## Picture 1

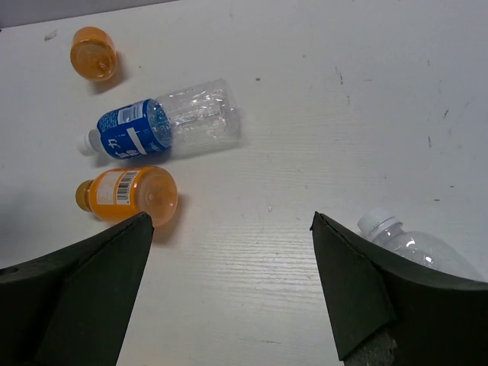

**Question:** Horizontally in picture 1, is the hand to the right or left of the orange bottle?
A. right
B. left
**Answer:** A

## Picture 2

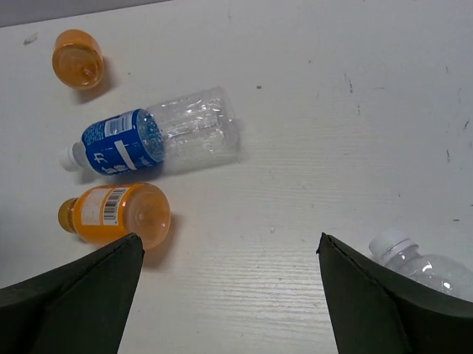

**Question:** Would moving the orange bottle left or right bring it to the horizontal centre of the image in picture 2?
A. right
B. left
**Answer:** A

